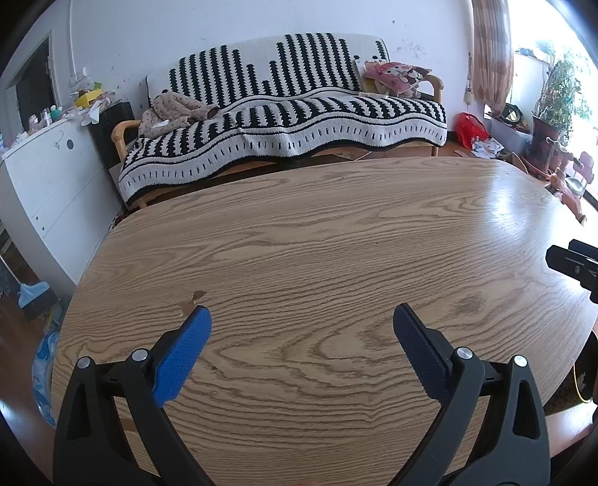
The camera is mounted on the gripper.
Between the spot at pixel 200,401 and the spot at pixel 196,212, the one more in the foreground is the spot at pixel 200,401.
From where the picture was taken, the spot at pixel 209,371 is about 18 cm away.
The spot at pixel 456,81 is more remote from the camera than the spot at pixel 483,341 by 122 cm.
